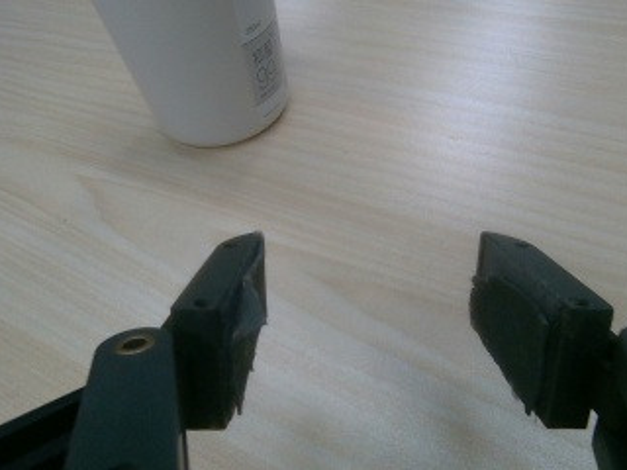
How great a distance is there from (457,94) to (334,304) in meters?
0.133

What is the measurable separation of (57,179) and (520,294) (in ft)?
0.694

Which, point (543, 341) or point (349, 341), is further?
point (349, 341)

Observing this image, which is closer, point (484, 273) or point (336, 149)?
point (484, 273)

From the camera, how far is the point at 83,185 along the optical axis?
0.204 m

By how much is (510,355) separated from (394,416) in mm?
50

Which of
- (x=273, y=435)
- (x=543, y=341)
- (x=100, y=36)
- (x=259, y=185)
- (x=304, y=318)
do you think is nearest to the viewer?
(x=543, y=341)

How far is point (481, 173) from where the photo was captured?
17.6 centimetres

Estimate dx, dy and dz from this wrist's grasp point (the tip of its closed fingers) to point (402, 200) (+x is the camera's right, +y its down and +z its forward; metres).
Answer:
(0.022, -0.020, 0.060)

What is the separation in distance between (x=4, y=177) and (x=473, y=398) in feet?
0.764

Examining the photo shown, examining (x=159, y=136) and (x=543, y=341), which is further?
(x=159, y=136)

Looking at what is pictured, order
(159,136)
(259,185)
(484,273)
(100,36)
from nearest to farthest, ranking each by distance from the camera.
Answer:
1. (484,273)
2. (259,185)
3. (159,136)
4. (100,36)

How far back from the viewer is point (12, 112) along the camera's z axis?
0.254m

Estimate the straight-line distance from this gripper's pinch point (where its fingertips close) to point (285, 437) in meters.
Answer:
0.057

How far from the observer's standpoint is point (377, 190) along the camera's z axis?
0.582ft

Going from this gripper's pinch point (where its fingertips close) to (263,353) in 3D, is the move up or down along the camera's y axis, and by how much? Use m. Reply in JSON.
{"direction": "down", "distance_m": 0.032}

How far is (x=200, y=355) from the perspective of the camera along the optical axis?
70mm

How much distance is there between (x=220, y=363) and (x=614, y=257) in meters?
0.141

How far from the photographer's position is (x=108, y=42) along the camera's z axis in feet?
0.977

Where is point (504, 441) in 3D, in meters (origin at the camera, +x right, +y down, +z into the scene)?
(0.052, 0.057, 0.114)

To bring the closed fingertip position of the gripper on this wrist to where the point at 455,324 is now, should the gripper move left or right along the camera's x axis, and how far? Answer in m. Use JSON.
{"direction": "right", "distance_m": 0.032}

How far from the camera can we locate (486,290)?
0.093 metres

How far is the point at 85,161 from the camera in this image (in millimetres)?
215

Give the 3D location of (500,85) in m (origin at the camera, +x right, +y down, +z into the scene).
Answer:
(0.096, -0.077, 0.213)

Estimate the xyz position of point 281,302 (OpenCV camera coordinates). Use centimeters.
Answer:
(-1.1, 2.4, 15.0)

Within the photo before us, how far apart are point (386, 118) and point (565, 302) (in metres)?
0.155

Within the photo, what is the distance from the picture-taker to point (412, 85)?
22.2cm
